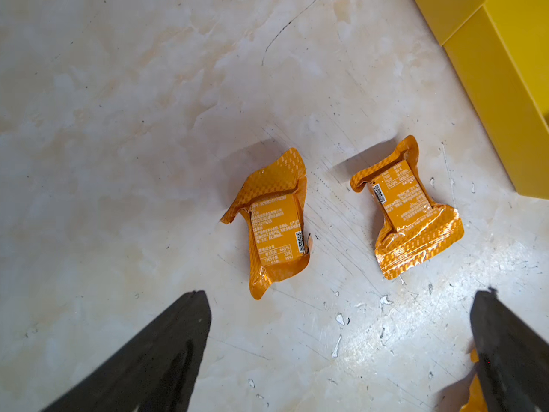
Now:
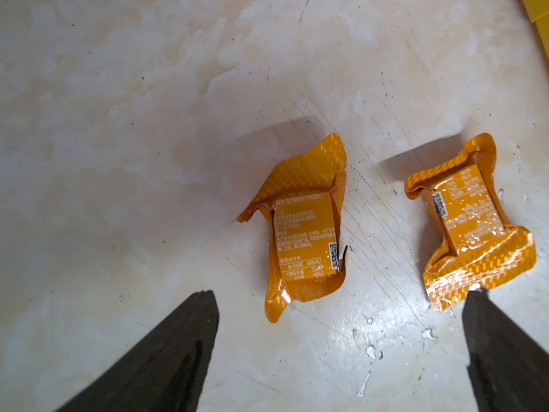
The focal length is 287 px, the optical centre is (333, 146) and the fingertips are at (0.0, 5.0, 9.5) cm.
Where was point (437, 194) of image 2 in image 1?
[376, 185]
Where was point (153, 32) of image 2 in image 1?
[149, 86]
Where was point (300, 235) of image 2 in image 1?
[273, 228]
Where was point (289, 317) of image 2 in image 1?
[272, 297]
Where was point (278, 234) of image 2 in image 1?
[256, 229]
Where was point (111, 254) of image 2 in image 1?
[127, 261]
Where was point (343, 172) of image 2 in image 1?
[303, 177]
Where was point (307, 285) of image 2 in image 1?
[282, 267]
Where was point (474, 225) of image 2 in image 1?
[407, 206]
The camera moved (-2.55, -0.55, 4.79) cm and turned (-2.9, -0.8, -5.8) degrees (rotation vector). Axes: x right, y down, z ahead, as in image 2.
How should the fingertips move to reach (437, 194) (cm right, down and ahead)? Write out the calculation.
Match in image 1: (376, 185)
Lens distortion: small
Corrected for the turn = (376, 185) rotated by (2.9, 0.8, 5.8) degrees = (376, 175)
Parallax in x = 376 - 437 = -61 px
Pixels from centre = 376 - 333 = 43 px
Depth = (focal length × move right - pixels from centre × move ahead) / parallax = (287 × (-2.55) - 43 × 4.79) / (-61) = (-731.85 - 205.97) / (-61) = -937.82 / (-61) = 15.4 cm
Right of the camera ≈ 5.6 cm
Down from the camera ≈ 2.4 cm
Offset = (right, down, depth) - fingertips = (5.6, 2.4, 15.4) - (0.0, 5.0, 9.5) = (5.6, -2.6, 5.9) cm
Between the fingers? no
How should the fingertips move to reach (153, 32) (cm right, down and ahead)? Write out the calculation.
Match in image 1: (149, 86)
Lens distortion: small, but non-square pixels can throw off triangulation
Depth ≈ 16.4 cm
Right of the camera ≈ -10.3 cm
Down from the camera ≈ -6.1 cm
Offset = (right, down, depth) - fingertips = (-10.3, -6.1, 16.4) - (0.0, 5.0, 9.5) = (-10.3, -11.1, 6.9) cm
Between the fingers? no
